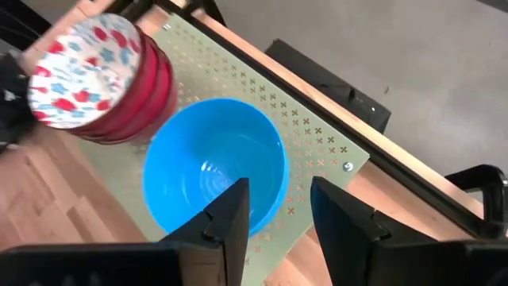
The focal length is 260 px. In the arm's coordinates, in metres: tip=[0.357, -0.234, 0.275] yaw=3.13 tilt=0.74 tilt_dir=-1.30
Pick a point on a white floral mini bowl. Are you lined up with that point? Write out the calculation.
White floral mini bowl: pixel (82, 79)
Where the gripper would land, going straight down: (313, 221)
Error right in the image ≈ -0.228 m
Error up in the image ≈ 0.139 m
Image right, in the arm's axes = (cos(yaw), sin(yaw)) = (cos(3.13), sin(3.13)) = (-1.000, 0.012)
Image up, in the arm's axes = (-sin(yaw), cos(yaw)) = (-0.012, -1.000)
Move = error right × image right + error up × image up = -0.228 × (-1.000, 0.012) + 0.139 × (-0.012, -1.000) = (0.226, -0.142) m
Target = tip + move = (0.357, -0.234) + (0.226, -0.142) = (0.583, -0.376) m
Length of the move = √(0.226² + (-0.142)²) = 0.267 m
Lined up (within 0.02 m)? 0.267 ≥ 0.02, so no
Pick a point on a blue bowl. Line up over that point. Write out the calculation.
Blue bowl: pixel (216, 146)
Where the gripper would land, going straight down: (313, 221)
Error right in the image ≈ -0.083 m
Error up in the image ≈ 0.064 m
Image right, in the arm's axes = (cos(yaw), sin(yaw)) = (cos(3.13), sin(3.13)) = (-1.000, 0.012)
Image up, in the arm's axes = (-sin(yaw), cos(yaw)) = (-0.012, -1.000)
Move = error right × image right + error up × image up = -0.083 × (-1.000, 0.012) + 0.064 × (-0.012, -1.000) = (0.082, -0.065) m
Target = tip + move = (0.357, -0.234) + (0.082, -0.065) = (0.439, -0.299) m
Length of the move = √(0.082² + (-0.065)²) = 0.105 m
Lined up to begin with (within 0.02 m)? 0.105 ≥ 0.02, so no
